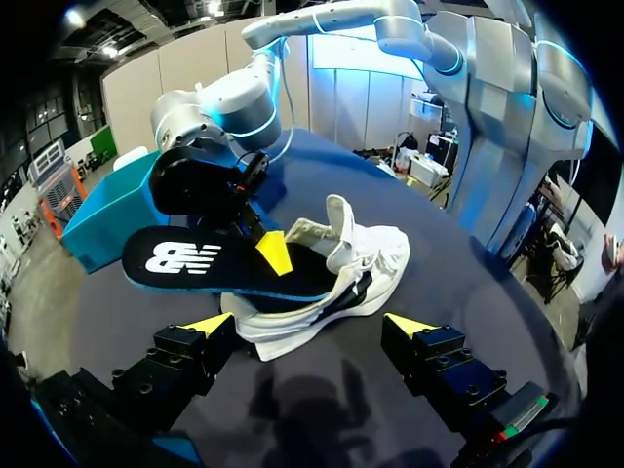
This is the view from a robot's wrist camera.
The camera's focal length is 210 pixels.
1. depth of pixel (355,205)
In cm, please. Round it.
46
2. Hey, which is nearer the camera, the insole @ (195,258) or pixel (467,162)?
insole @ (195,258)
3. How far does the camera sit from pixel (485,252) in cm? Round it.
34
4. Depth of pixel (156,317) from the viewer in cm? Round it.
25
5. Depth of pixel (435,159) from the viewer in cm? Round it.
210
